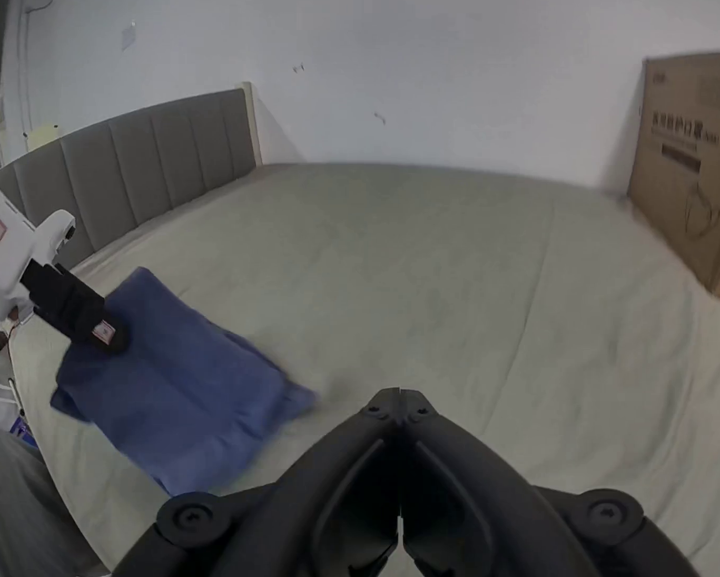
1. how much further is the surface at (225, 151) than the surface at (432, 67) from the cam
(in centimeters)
25.3 cm
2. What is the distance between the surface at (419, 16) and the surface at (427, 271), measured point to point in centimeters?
89.1 cm
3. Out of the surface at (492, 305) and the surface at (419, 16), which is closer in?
the surface at (492, 305)
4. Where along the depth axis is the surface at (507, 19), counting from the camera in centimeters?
58.8 cm
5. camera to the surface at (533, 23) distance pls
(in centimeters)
56.1 cm
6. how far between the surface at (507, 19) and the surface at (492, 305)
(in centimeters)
91.5 cm
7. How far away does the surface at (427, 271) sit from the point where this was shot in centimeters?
44.0 cm
